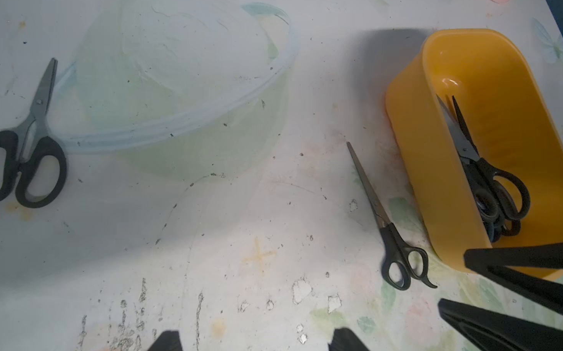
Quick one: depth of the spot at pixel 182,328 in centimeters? About 19.0 cm from the camera.
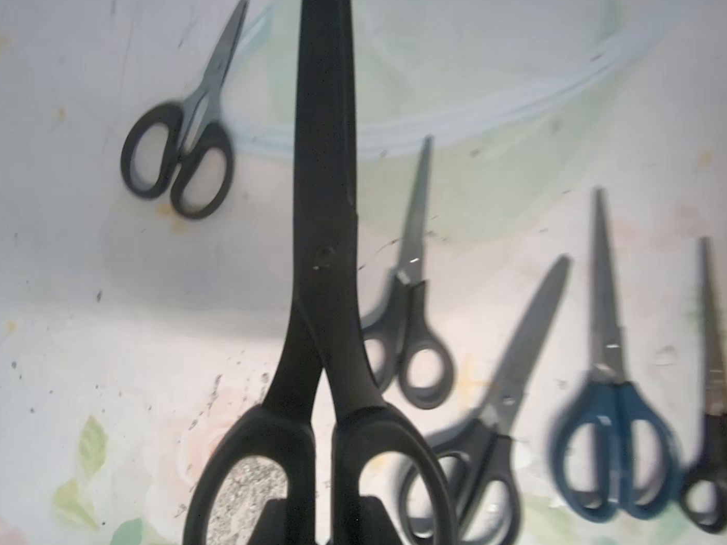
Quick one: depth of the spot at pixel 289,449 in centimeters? About 8.4 cm from the camera.
